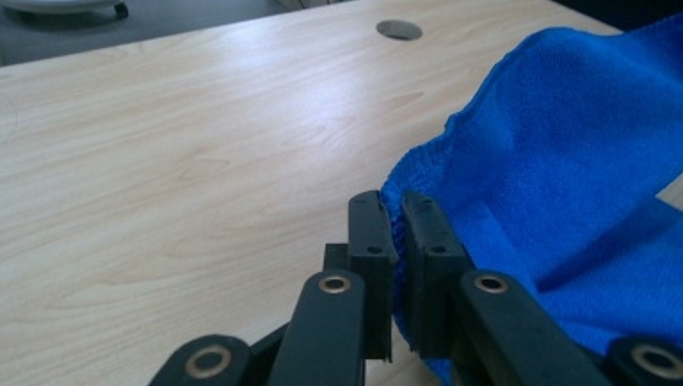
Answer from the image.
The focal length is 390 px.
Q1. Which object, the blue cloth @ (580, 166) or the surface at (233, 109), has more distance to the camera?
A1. The surface at (233, 109) lies farther out.

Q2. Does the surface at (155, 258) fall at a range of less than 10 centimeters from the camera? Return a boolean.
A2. false

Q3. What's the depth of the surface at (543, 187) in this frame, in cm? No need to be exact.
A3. I'd say 19 centimeters.

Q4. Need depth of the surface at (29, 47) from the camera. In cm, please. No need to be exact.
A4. Approximately 142 centimeters.

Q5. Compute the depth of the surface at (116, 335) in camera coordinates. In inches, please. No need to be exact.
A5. Approximately 7 inches.

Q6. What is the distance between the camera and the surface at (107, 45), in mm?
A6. Estimated at 1479 millimeters.

